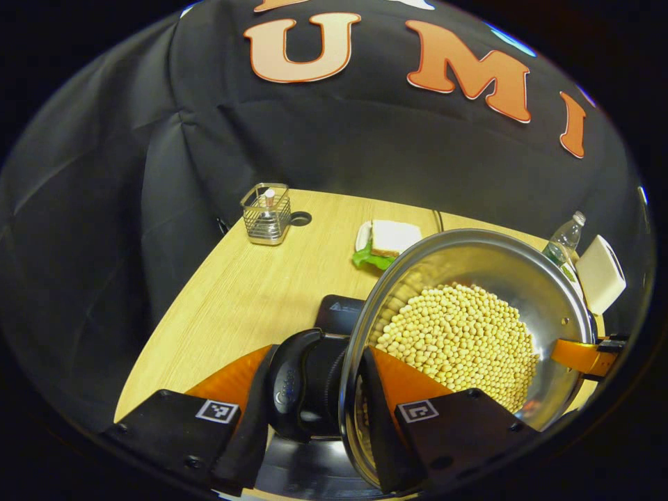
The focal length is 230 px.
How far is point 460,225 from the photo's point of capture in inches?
20.89

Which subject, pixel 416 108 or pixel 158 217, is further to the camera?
pixel 158 217

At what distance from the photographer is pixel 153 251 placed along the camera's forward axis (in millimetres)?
512

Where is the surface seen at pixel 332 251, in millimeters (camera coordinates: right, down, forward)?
(-3, 2, 422)

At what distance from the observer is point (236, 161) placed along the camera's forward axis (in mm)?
602

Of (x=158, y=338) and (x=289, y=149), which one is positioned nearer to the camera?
(x=158, y=338)

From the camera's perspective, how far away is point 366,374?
0.334 feet

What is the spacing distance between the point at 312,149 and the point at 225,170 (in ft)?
0.98

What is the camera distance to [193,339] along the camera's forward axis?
245 mm

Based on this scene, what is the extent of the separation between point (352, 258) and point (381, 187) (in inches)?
12.20

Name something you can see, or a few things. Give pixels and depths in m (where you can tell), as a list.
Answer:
- dark slab [339, 313]
- wooden table [240, 299]: 0.312 m
- wire basket [266, 214]
- plate [363, 236]: 0.434 m
- steel pot [497, 278]: 0.200 m

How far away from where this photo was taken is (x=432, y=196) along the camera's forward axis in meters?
0.56

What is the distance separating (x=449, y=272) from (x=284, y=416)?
199 mm

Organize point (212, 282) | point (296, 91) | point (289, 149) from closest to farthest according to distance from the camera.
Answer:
point (212, 282), point (296, 91), point (289, 149)

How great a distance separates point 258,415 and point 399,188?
61.6 cm

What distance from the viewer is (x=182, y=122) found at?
447 mm

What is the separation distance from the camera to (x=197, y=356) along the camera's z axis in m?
0.23

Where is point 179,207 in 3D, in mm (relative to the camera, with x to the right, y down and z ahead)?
(-483, -158, 565)
